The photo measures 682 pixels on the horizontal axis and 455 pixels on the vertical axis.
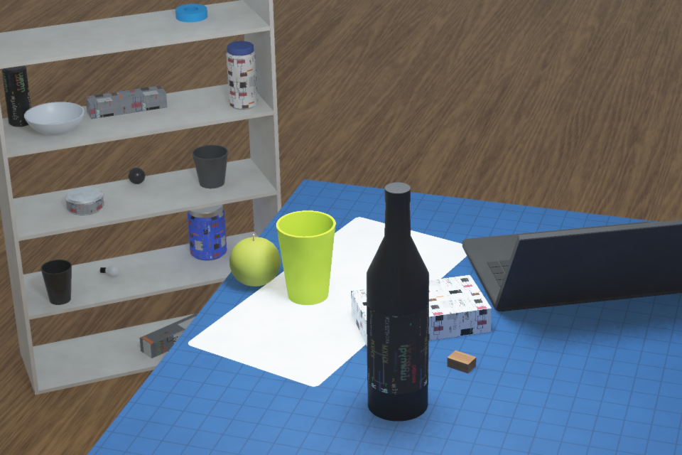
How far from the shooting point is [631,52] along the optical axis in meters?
5.331

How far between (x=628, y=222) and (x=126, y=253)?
2025 millimetres

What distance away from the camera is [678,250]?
1.965 meters

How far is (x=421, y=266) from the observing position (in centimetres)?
173.6

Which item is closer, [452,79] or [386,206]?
[386,206]

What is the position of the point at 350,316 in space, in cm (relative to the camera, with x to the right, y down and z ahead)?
(1.3, 12.4, 203.3)

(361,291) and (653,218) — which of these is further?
(653,218)

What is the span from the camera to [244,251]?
2.080 meters

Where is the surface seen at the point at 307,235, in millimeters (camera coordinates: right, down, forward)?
(-48, 12, 2084)

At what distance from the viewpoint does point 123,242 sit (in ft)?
13.352

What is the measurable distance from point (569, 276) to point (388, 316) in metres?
0.353

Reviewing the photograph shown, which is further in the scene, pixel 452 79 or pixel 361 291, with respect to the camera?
pixel 452 79

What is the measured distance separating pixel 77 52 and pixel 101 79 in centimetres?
213.0

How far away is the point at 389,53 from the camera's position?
5.370m

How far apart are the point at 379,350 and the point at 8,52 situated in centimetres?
161.0

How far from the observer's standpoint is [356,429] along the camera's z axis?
70.54 inches

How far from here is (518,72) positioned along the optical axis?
16.975ft
